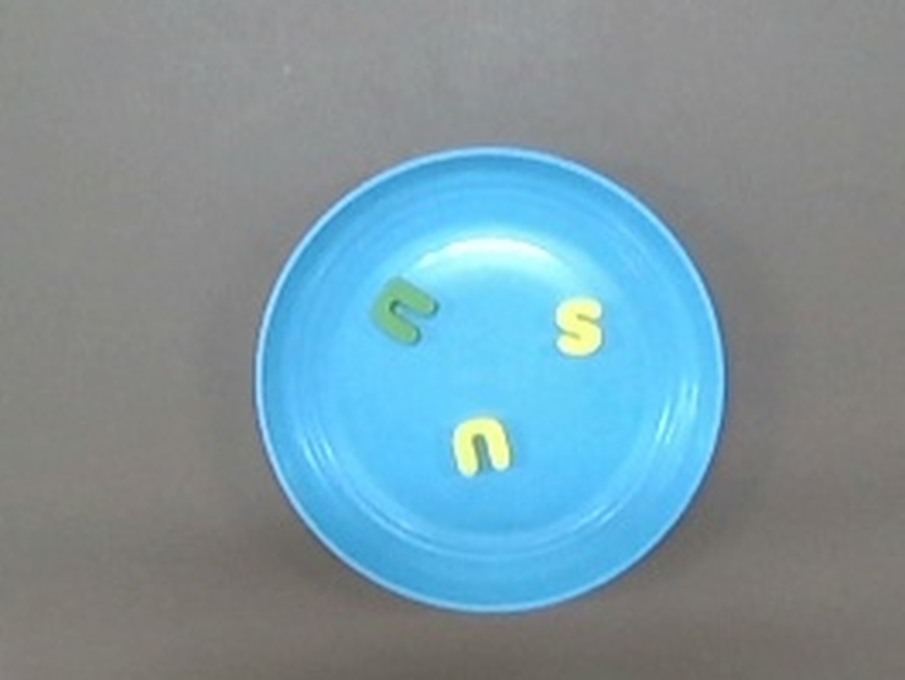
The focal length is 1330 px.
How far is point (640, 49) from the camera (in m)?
0.565
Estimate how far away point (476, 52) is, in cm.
56.6
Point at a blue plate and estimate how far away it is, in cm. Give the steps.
Location: (486, 357)
Endpoints: (257, 381), (722, 381)
Size in pixels = 722 - 257 = 465 px
True size ≈ 19.7 cm
Depth = focal length · true size / size in pixels = 1330 · 19.7 / 465 = 56.3 cm
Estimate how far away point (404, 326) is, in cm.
57.1
